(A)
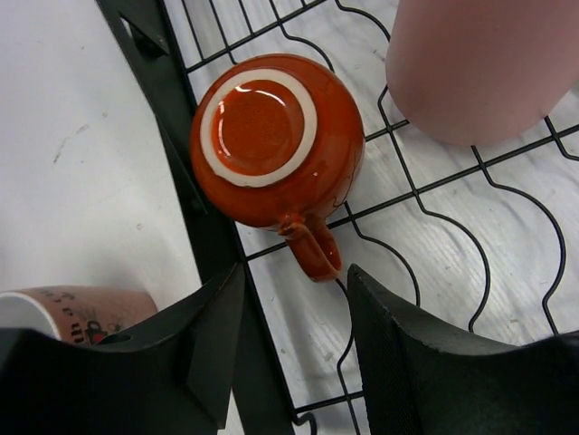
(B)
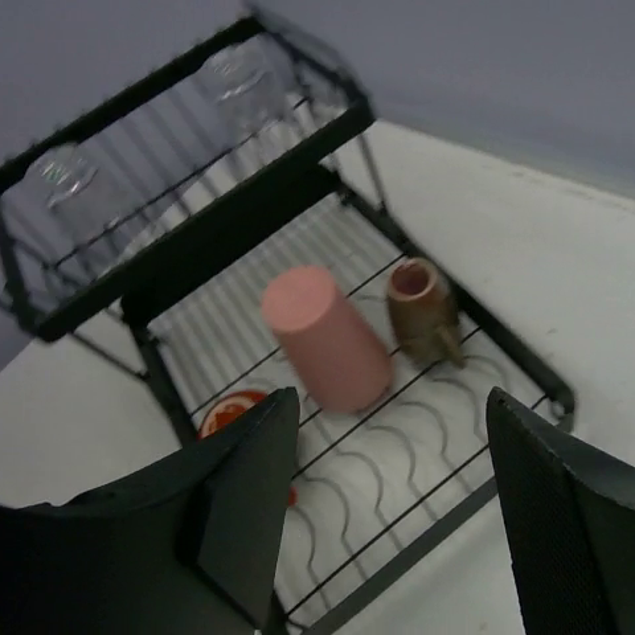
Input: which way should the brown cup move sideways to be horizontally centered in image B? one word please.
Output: left
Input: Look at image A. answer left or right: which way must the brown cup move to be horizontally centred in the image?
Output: right
